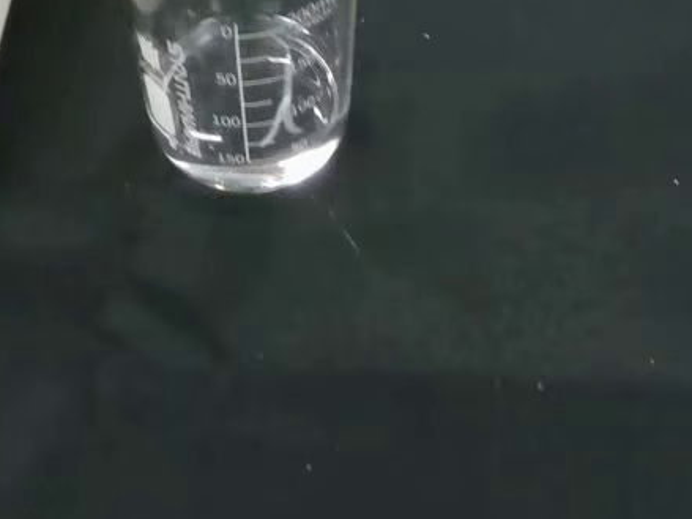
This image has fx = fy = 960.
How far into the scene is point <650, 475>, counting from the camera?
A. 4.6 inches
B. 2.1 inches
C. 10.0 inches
C. 10.0 inches
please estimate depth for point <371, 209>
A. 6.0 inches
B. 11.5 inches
B. 11.5 inches
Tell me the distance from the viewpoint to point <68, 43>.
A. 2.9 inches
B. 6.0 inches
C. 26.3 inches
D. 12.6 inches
D. 12.6 inches
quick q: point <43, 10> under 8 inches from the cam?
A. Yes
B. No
B. No
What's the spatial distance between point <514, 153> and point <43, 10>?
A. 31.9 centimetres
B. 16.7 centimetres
B. 16.7 centimetres
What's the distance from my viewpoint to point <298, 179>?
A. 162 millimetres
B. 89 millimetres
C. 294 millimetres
C. 294 millimetres
